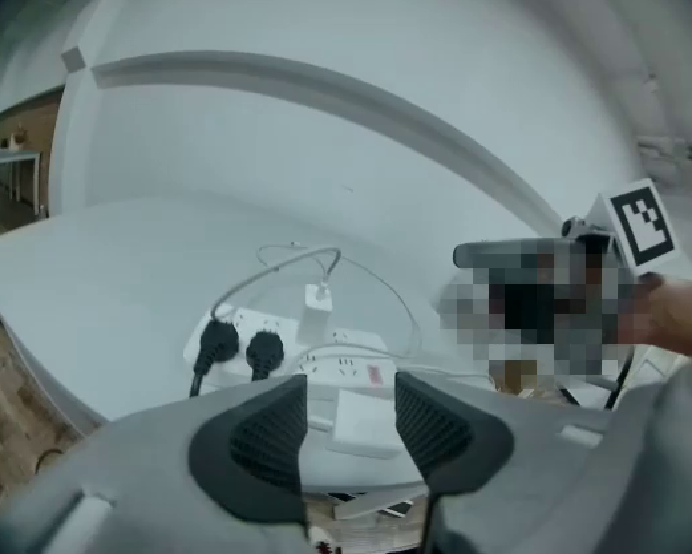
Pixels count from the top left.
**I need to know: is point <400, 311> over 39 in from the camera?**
no

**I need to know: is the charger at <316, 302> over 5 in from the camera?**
yes

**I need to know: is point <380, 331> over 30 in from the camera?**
no

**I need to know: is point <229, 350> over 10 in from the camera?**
no

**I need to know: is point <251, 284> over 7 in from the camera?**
yes

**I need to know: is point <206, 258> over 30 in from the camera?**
no

